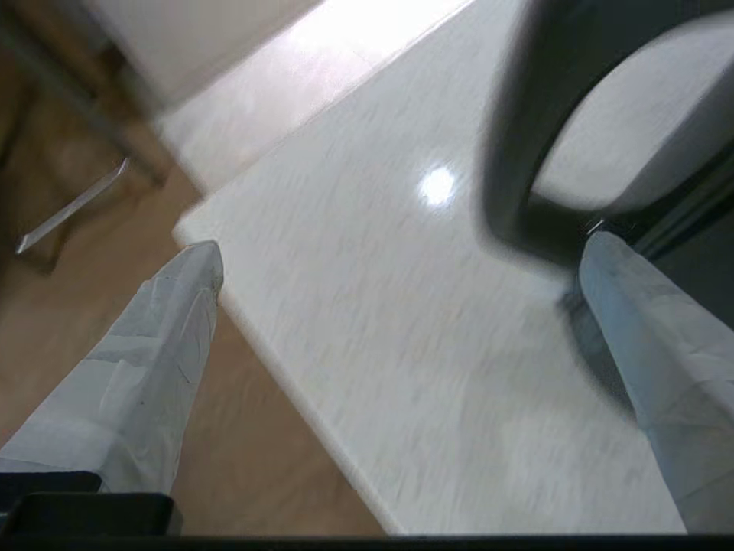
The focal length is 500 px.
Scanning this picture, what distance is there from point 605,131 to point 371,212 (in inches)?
6.03

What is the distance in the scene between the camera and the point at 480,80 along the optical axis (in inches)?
13.00

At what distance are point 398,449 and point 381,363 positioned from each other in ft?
0.155

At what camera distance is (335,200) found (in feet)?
1.035

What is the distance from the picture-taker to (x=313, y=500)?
1074mm

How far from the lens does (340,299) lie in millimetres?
294

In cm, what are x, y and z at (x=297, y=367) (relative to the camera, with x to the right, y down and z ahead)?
(-4.1, 5.3, 28.5)

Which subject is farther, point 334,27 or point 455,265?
point 334,27

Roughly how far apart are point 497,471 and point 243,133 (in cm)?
135.7

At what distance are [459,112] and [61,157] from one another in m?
1.578

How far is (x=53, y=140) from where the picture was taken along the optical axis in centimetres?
153.7

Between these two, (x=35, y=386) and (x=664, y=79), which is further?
(x=35, y=386)

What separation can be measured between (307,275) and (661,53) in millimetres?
269

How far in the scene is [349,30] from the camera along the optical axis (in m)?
1.482

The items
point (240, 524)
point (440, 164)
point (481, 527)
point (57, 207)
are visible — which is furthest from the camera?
point (57, 207)

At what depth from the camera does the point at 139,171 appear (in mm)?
1337

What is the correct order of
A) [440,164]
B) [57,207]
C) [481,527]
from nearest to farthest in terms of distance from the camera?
[481,527]
[440,164]
[57,207]

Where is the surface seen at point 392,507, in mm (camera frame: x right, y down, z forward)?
(13, 120, 254)

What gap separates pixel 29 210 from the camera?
146.0 cm

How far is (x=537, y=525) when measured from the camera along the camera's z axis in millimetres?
243

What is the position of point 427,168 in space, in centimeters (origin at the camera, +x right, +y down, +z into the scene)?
(3.8, -6.8, 31.4)

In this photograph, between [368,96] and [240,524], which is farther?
[240,524]

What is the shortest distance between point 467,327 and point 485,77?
170 mm
